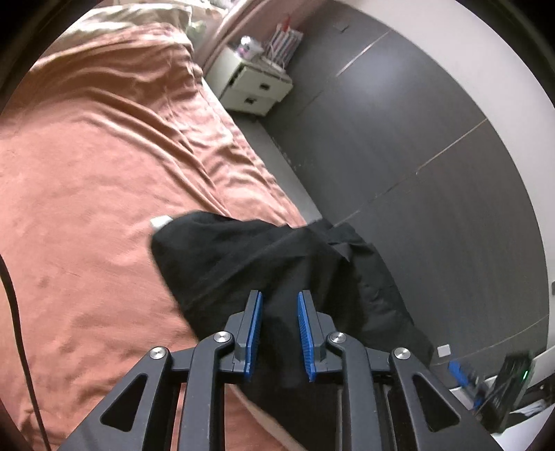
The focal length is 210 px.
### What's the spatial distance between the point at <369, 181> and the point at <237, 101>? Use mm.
876 millimeters.

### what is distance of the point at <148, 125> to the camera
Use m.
0.294 meters.

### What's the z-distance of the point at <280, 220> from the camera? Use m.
0.385 meters.

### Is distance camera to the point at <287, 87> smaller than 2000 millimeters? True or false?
True.

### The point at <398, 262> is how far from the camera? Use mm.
1033 millimeters.

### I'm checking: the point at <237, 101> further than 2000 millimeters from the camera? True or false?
False.

